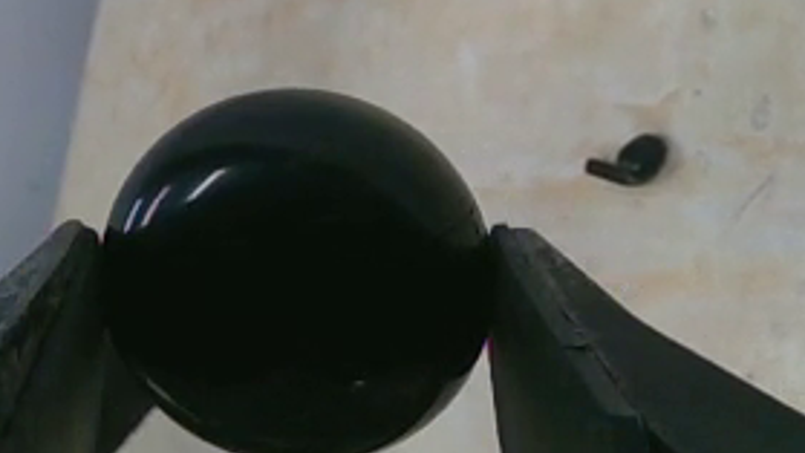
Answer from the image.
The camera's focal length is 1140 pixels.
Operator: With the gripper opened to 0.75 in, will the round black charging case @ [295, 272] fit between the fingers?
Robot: No.
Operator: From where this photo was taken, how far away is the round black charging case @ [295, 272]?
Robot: 13.2 cm.
